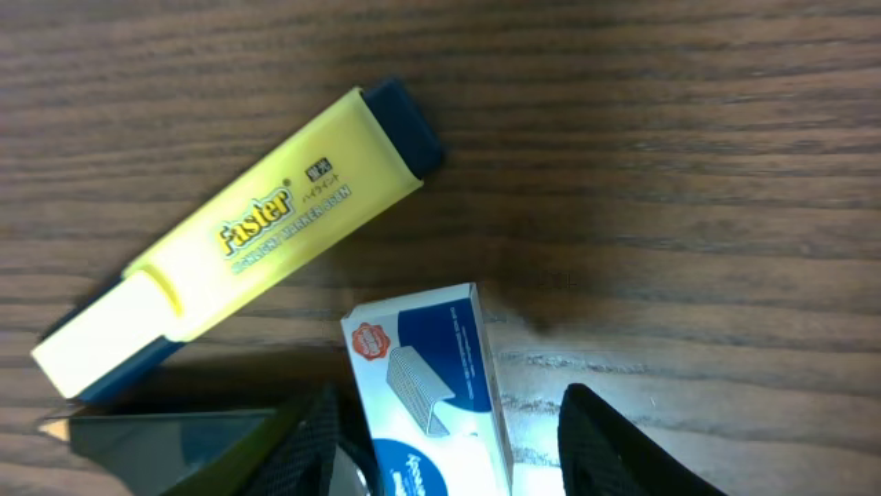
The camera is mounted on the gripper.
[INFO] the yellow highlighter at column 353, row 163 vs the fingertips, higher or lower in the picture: higher
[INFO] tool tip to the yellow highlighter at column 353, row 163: 2.2 in
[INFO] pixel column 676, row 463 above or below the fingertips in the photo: below
